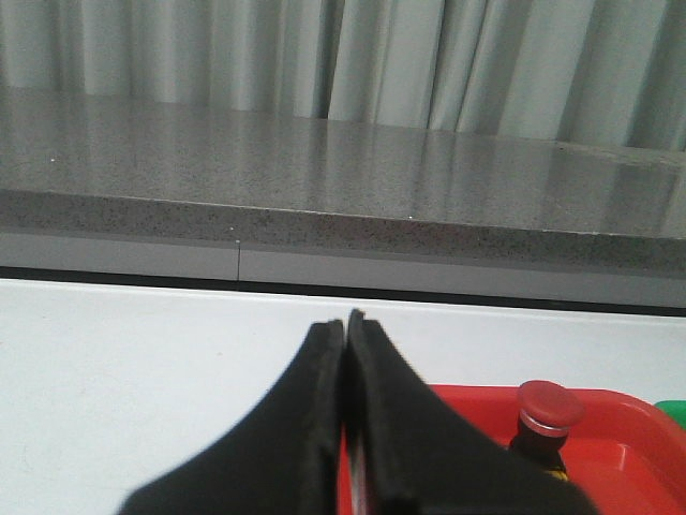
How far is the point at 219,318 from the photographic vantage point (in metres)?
0.518

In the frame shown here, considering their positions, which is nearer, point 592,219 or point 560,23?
point 592,219

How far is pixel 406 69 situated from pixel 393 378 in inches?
45.46

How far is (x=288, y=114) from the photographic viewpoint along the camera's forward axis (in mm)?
1180

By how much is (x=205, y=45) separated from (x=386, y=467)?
1.107 meters

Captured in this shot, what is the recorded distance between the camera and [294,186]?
0.635 meters

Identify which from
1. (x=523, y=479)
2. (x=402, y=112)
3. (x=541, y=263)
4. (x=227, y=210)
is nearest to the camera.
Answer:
(x=523, y=479)

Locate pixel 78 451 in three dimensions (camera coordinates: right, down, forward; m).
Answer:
(-0.174, 0.142, 0.347)

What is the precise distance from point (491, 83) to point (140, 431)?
1.064 meters

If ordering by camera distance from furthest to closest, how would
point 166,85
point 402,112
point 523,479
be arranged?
1. point 402,112
2. point 166,85
3. point 523,479

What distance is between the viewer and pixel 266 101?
114.3 cm

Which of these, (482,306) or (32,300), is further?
(482,306)

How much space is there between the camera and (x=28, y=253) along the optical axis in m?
0.549

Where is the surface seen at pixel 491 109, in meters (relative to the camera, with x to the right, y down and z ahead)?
(0.344, -0.288, 1.229)

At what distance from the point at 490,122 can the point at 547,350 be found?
0.828m

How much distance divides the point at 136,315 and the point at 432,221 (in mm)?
311

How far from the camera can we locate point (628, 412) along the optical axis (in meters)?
0.402

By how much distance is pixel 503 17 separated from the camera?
113.7cm

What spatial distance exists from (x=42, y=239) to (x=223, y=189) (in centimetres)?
18.8

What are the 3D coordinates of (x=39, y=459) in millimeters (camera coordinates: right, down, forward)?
(-195, 144, 338)

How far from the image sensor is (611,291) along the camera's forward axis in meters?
0.619

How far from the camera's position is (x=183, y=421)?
0.383m
